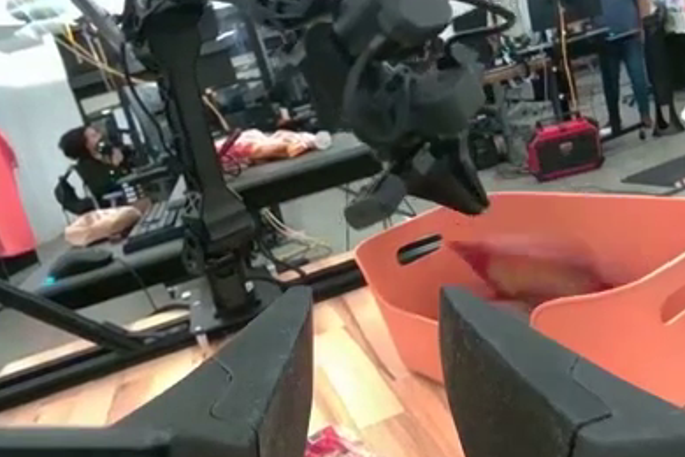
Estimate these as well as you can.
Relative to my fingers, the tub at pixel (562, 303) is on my right.
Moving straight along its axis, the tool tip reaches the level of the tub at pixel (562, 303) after 193 mm.
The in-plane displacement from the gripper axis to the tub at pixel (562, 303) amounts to 125 mm right and 111 mm down.
